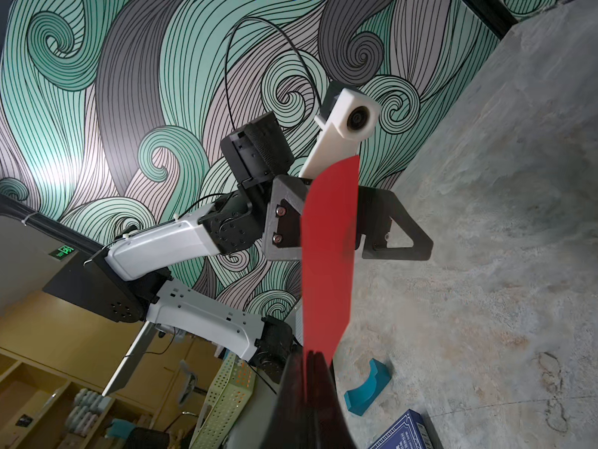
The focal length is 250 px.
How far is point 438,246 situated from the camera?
1.327ft

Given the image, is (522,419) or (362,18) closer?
(522,419)

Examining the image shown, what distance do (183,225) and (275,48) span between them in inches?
18.39

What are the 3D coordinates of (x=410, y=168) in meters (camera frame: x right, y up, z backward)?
(0.271, 0.126, -0.608)

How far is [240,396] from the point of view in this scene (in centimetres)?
76.6

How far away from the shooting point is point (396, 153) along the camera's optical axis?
26.71 inches

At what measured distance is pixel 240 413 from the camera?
796mm

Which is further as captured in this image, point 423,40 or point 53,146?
point 53,146

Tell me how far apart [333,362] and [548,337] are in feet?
1.15

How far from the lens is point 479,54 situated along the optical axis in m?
0.59

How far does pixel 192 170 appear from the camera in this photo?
27.21 inches

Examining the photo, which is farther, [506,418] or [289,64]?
[289,64]

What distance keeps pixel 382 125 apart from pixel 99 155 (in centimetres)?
75.1

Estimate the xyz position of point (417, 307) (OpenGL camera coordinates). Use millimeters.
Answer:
(180, -118, -381)

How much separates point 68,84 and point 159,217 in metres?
0.36

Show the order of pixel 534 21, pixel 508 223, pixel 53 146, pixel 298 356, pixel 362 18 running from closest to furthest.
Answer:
pixel 298 356 < pixel 508 223 < pixel 534 21 < pixel 362 18 < pixel 53 146

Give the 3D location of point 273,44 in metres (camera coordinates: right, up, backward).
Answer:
(-0.058, 0.392, -0.584)

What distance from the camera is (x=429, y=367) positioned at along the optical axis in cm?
31.8

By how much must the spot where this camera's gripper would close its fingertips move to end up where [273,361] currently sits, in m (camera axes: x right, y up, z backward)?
(-0.049, -0.188, -0.376)

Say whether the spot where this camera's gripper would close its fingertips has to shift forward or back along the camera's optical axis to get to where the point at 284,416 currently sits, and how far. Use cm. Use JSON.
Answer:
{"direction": "back", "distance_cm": 2.9}

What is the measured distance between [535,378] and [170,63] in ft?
2.62

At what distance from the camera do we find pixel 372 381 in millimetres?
376

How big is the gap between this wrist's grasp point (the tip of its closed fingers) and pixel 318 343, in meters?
0.01

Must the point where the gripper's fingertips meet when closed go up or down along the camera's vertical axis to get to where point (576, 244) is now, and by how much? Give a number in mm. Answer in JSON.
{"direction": "up", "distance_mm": 31}

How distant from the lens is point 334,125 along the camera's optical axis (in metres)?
0.23

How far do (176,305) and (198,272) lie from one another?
15.31 inches

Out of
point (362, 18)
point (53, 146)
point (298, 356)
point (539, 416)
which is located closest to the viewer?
point (298, 356)
